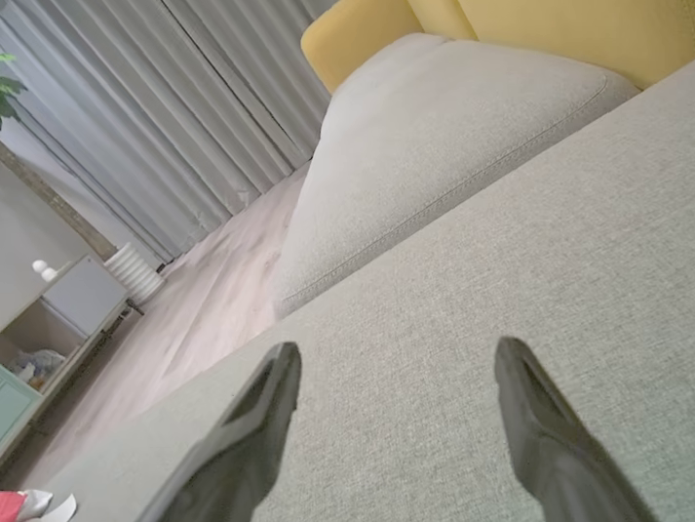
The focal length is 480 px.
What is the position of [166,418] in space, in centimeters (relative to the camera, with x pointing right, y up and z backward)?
(-17.4, -15.1, -46.4)

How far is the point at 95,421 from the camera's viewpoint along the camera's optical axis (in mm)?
2078

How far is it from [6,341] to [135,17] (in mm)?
2287

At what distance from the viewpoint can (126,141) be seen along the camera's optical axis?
3.90m

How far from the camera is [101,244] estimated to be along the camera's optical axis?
11.405ft

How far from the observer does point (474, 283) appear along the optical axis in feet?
0.97

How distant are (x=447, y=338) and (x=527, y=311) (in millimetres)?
48

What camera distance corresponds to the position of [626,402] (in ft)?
0.56

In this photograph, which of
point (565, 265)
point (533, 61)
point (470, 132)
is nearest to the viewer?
point (565, 265)

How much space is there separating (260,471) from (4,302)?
3.41 m

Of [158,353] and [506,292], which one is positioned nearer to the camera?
[506,292]

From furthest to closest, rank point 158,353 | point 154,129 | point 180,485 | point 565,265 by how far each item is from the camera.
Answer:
point 154,129, point 158,353, point 565,265, point 180,485

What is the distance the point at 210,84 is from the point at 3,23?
1425 mm

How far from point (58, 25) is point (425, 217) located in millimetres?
3950

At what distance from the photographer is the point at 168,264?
166.35 inches

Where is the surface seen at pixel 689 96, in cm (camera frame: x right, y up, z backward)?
(23.6, 11.4, -32.4)

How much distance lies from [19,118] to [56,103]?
300mm

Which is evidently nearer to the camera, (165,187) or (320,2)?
(320,2)

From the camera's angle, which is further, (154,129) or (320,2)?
(154,129)

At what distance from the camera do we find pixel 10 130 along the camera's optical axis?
12.238ft

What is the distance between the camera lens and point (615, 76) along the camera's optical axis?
58.2cm

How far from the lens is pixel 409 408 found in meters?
0.24

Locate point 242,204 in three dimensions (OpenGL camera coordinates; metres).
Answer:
(-0.840, 0.442, -4.059)
